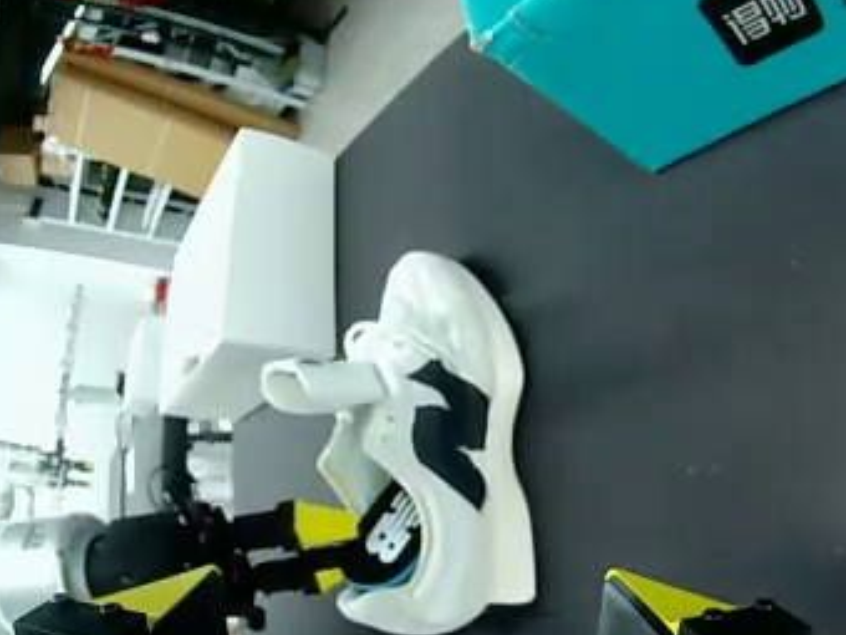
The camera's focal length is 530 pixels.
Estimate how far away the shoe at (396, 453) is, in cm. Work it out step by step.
Physical size ≈ 14.0 cm
Opposite edges: (325, 478), (516, 412)
Size in pixels = √((516 - 325)² + (478 - 412)²) = 202 px
Distance = focal length · physical size / size in pixels = 530 · 14.0 / 202 = 36.7 cm
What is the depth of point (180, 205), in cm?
454.8
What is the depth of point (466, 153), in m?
0.455
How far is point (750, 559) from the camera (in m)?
0.225
